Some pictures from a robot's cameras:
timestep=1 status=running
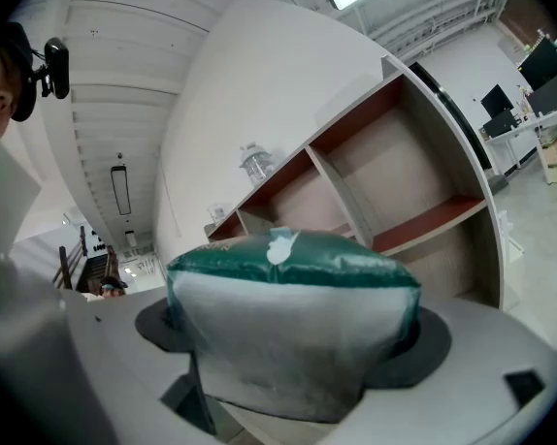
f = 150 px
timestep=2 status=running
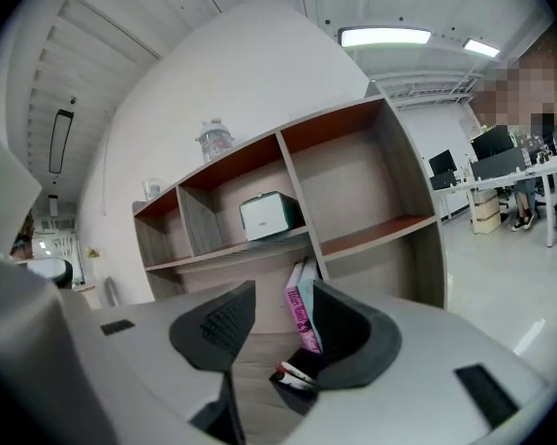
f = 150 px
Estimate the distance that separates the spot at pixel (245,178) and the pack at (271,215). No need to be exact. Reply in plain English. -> In the real scene, the spot at pixel (245,178) and the pack at (271,215) are separated by 24cm, point to point.
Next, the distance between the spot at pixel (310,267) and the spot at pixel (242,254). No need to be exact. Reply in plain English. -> The distance separating the spot at pixel (310,267) and the spot at pixel (242,254) is roughly 23cm.
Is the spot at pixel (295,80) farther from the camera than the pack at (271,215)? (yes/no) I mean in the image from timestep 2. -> Yes.
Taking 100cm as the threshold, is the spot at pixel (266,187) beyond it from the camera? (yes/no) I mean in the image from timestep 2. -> No.
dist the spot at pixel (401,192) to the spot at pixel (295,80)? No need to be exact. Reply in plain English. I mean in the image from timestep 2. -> The straight-line distance between the spot at pixel (401,192) and the spot at pixel (295,80) is 49cm.
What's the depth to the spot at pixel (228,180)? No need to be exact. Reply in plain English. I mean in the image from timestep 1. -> Judging by eye, the spot at pixel (228,180) is 70cm from the camera.
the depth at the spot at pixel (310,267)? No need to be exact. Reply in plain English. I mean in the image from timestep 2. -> Looking through the camera, the spot at pixel (310,267) is about 32cm away.
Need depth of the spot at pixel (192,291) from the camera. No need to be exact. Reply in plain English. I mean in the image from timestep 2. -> The photo places the spot at pixel (192,291) at a depth of 54cm.
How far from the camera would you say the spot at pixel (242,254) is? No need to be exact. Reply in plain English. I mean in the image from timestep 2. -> The spot at pixel (242,254) lies at roughly 46cm from the camera.
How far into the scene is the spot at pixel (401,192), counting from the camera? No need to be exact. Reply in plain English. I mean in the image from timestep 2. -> The distance between the camera and the spot at pixel (401,192) comes out to 30cm.
